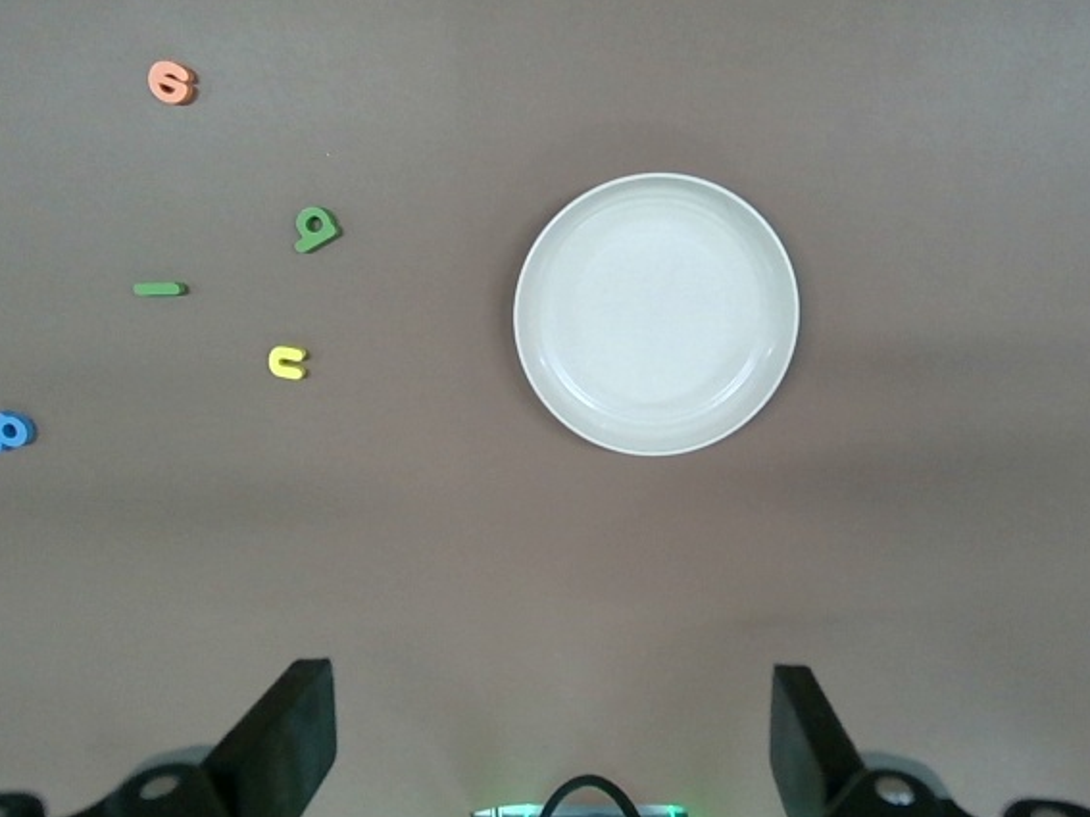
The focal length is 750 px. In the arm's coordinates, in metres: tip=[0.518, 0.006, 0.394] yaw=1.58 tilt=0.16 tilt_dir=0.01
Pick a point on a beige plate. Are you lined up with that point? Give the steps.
Beige plate: at (654, 314)
Where the gripper would land: (587, 347)
Offset right in the picture ≈ 0.049 m
Offset up in the picture ≈ 0.024 m
Picture right, in the arm's axes = (cos(yaw), sin(yaw)) = (cos(1.58), sin(1.58)) = (-0.009, 1.000)
Picture up, in the arm's axes = (-sin(yaw), cos(yaw)) = (-1.000, -0.009)
Move = offset right × picture right + offset up × picture up = 0.049 × (-0.009, 1.000) + 0.024 × (-1.000, -0.009) = (-0.024, 0.049) m
Target = tip + move = (0.518, 0.006) + (-0.024, 0.049) = (0.494, 0.055) m
Distance to move = √((-0.024)² + 0.049²) = 0.055 m
Lined up (within 0.02 m)? 0.055 ≥ 0.02, so no
